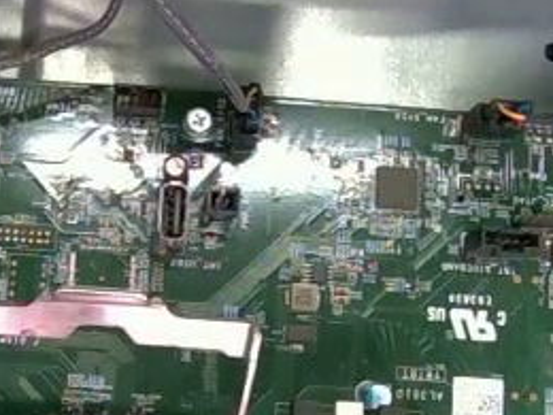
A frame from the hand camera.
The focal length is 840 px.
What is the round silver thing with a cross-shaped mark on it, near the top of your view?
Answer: It's a screw with a cross-shaped recess in its head.
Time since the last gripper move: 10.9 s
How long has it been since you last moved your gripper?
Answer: It has been 10.9 s since my last gripper move.
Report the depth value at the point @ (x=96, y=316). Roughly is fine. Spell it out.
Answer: One hundred forty-seven millimetres
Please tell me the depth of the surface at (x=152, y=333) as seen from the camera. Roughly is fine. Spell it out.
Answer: One hundred fifty-nine millimetres
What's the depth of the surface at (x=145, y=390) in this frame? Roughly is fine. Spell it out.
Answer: Two hundred three millimetres
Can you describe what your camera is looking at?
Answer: I'm looking at a green circuit board crowded with small chips, connectors and white printed markings. Dark cables come in from the top left, and a shiny metal piece with a pinkish tint crosses the lower left. Bright glare washes out parts of the upper area.
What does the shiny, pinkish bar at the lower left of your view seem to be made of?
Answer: It seems to be made of metal.
